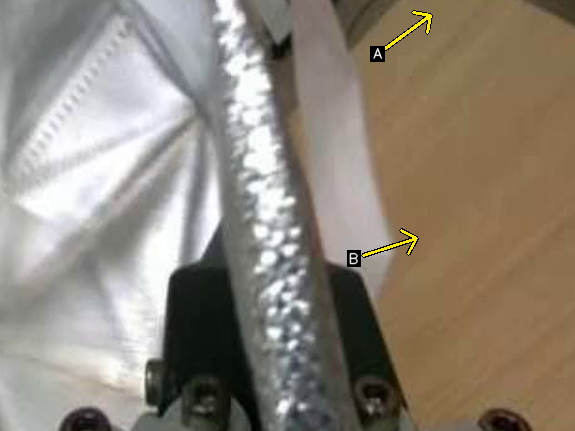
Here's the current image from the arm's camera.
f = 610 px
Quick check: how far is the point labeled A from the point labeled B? A straight line from the point labeled A to the point labeled B would be 24.2 cm long.
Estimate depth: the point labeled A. The depth of the point labeled A is 64.6 cm.
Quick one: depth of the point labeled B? As far as I can tell, the point labeled B is 47.5 cm from the camera.
